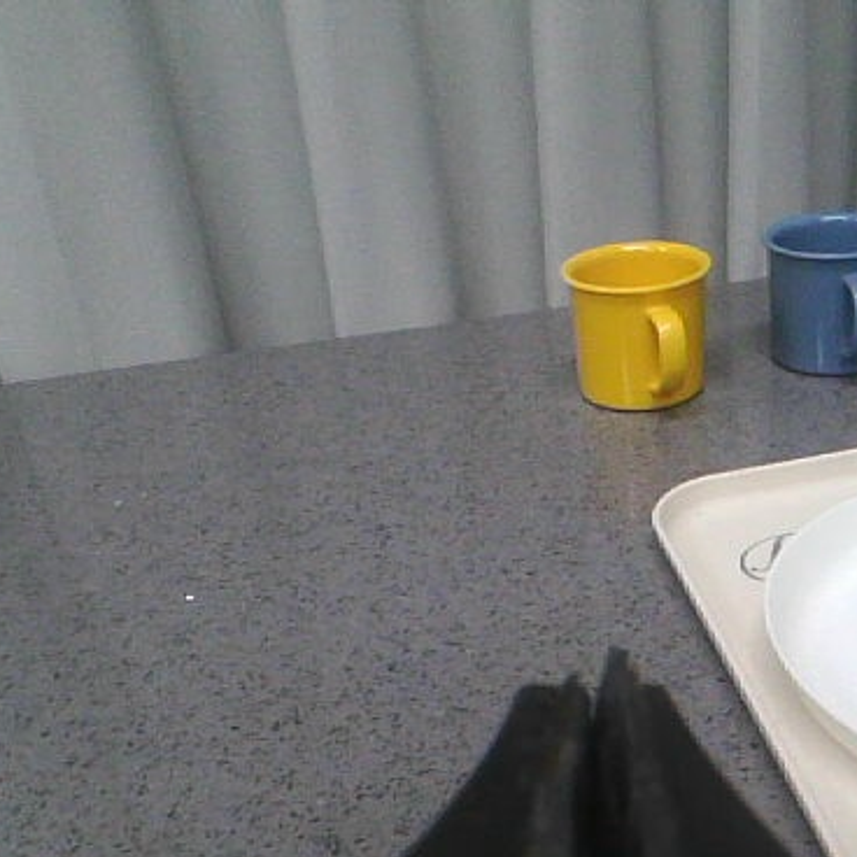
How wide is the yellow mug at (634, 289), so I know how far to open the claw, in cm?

about 6.8 centimeters

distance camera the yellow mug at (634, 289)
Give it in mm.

about 559 millimeters

